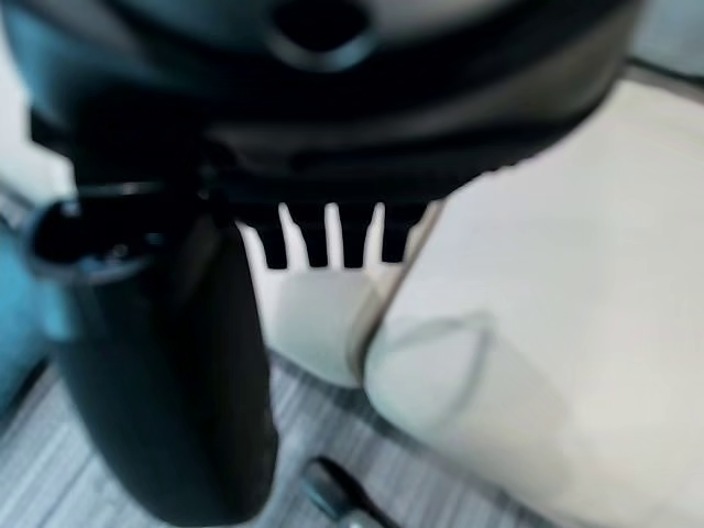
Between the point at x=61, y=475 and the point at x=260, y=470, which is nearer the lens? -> the point at x=260, y=470
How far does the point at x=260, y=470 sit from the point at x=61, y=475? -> 95 cm
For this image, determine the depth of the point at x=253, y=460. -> 7 cm
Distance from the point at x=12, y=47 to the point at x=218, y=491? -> 7 cm
